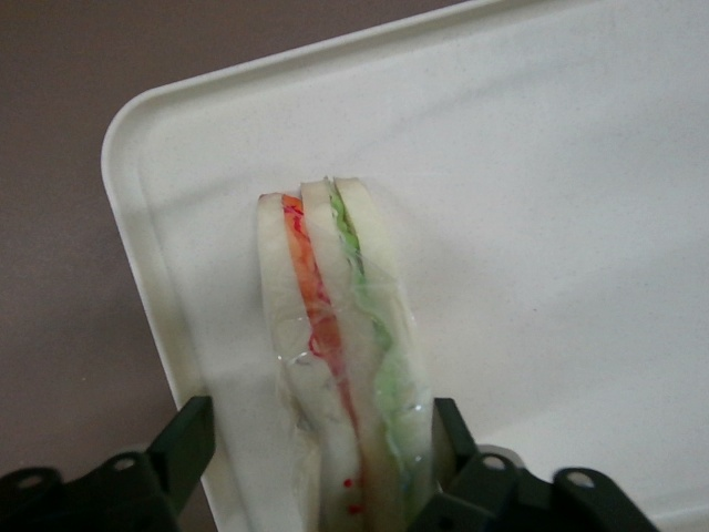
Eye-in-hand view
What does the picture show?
A wrapped sandwich lies on a white tray on a brown surface, with black gripper fingers at the bottom edge.

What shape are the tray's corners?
Rounded

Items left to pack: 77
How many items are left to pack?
There are 77 items left to pack.

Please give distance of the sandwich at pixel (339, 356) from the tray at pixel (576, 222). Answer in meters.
Around 0.133 metres.

